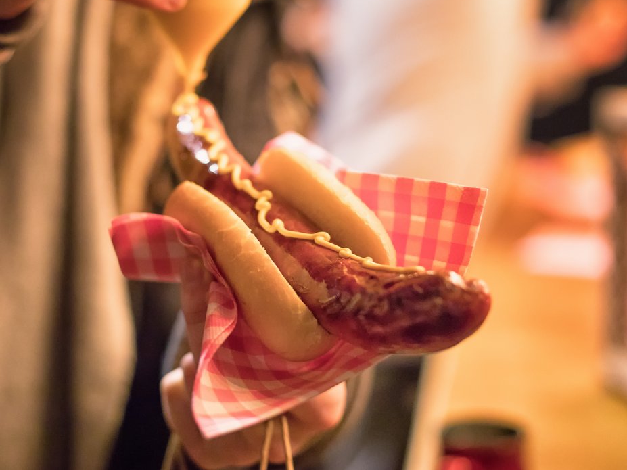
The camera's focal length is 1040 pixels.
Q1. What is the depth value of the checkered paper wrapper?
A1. about 51.5 centimeters

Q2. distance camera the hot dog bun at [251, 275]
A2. about 50.9 centimeters

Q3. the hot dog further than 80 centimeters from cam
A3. no

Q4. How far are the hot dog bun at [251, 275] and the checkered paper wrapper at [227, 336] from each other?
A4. about 3.3 centimeters

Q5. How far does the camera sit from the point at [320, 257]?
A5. about 49.6 centimeters

